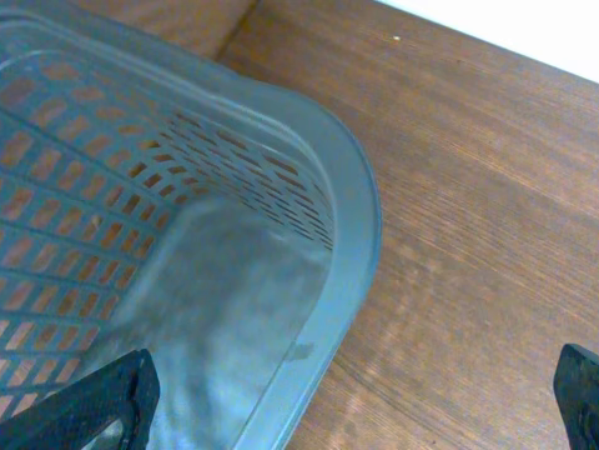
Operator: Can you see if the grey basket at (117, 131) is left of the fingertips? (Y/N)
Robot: Y.
